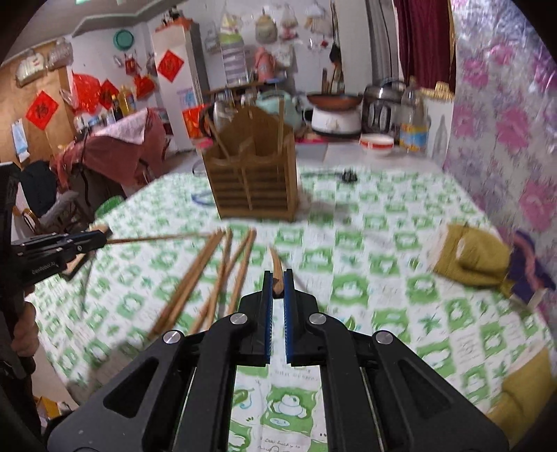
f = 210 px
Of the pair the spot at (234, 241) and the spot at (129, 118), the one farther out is the spot at (129, 118).
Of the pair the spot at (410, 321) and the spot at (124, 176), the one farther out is the spot at (124, 176).
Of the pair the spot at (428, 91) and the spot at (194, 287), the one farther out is the spot at (428, 91).
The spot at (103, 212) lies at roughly 1212 millimetres from the camera.
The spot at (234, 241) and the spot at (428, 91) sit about 955 millimetres from each other.
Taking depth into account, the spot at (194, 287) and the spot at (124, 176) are 1744 millimetres apart.
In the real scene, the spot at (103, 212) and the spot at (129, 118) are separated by 823 millimetres, point to point.
